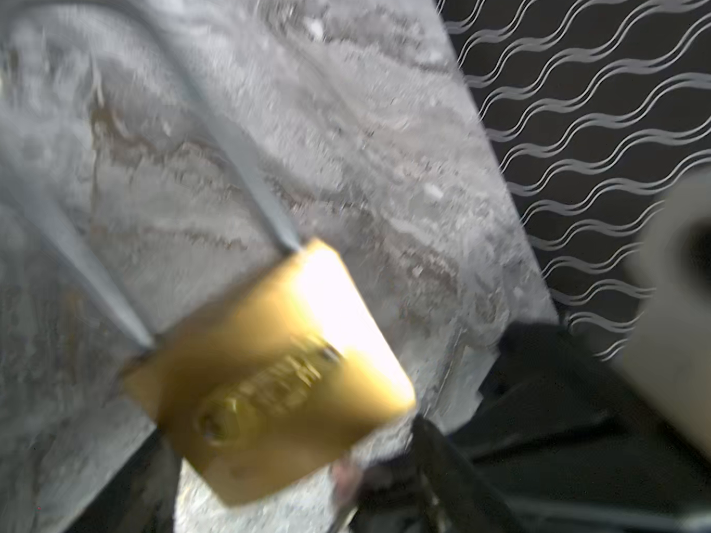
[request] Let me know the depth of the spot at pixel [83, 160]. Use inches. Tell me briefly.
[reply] Measured from the camera, the spot at pixel [83, 160] is 5.1 in away.
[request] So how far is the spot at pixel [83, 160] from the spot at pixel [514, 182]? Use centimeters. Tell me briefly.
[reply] The distance from the spot at pixel [83, 160] to the spot at pixel [514, 182] is 56.2 cm.
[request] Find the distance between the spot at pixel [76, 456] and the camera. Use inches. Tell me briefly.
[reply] The z-distance from the camera to the spot at pixel [76, 456] is 4.5 in.
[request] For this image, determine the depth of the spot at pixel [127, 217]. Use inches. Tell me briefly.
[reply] The depth of the spot at pixel [127, 217] is 5.5 in.
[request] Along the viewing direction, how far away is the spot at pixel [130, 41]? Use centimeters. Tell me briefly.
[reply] The estimated depth of the spot at pixel [130, 41] from the camera is 15.3 cm.
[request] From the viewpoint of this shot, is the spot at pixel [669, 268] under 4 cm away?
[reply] Nope
